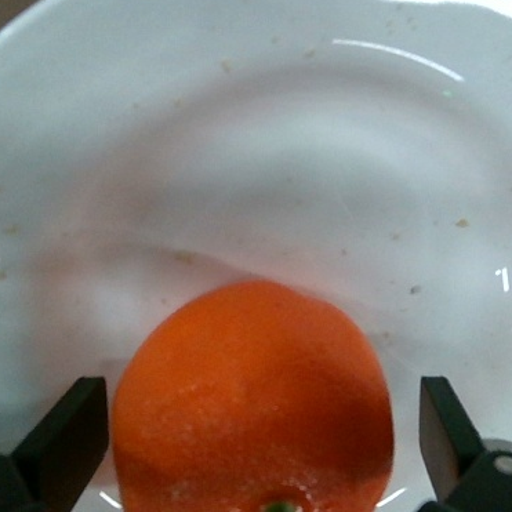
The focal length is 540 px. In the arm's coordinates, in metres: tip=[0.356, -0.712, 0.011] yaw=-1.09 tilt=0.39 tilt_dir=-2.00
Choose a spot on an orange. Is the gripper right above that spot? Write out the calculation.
Orange: pixel (253, 400)
Going straight down, the gripper lands at: (264, 389)
Gap right in the picture ≈ -0.007 m
Gap up in the picture ≈ 0.025 m, after correcting for the viewing angle (in raw pixels, the point is below the landing spot)
Picture right, in the arm's axes = (cos(yaw), sin(yaw)) = (cos(-1.09), sin(-1.09)) = (0.462, -0.887)
Picture up, in the arm's axes = (-sin(yaw), cos(yaw)) = (0.887, 0.462)
Move = gap right * picture right + gap up * picture up = -0.007 * (0.462, -0.887) + 0.025 * (0.887, 0.462) = (0.019, 0.018) m
Target = tip + move = (0.356, -0.712) + (0.019, 0.018) = (0.375, -0.694) m
Distance to move = sqrt(0.019^2 + 0.018^2) = 0.026 m
Lined up (within 0.02 m)? 0.026 >= 0.02, so no
